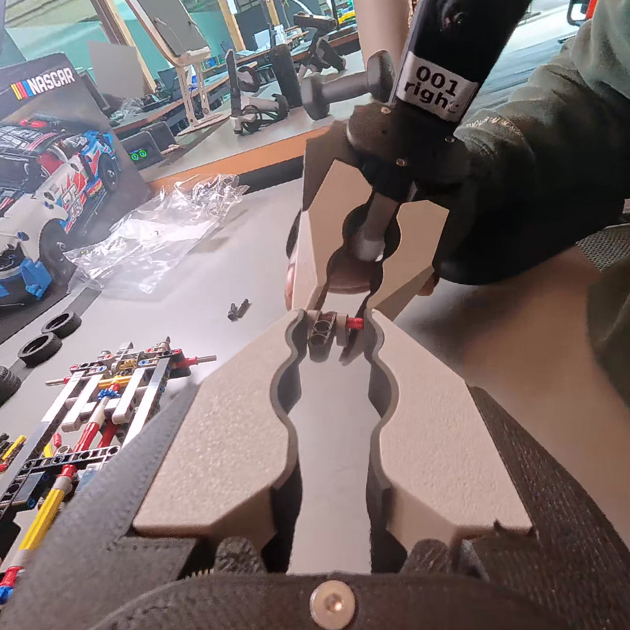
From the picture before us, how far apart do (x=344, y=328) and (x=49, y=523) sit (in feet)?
0.60

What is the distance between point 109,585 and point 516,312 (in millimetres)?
279

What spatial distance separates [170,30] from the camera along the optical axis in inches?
42.85

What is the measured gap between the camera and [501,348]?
244 mm

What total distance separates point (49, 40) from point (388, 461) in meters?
6.37

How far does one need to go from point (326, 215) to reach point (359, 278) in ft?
0.24

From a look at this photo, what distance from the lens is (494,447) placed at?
0.243 feet

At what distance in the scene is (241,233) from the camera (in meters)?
0.57

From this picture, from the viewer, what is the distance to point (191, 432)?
0.08m

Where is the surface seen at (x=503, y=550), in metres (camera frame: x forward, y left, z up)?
(0.055, -0.031, -0.038)

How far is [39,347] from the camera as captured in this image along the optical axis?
0.47 metres

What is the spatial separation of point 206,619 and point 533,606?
0.142 feet

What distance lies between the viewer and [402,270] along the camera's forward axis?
0.572 ft

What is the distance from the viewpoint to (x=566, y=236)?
297 mm

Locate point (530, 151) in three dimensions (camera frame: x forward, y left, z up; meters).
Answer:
(0.284, -0.163, 0.120)

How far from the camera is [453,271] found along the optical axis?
31.5 centimetres

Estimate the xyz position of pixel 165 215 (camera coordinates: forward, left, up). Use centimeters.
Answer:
(62.7, 23.2, 15.2)
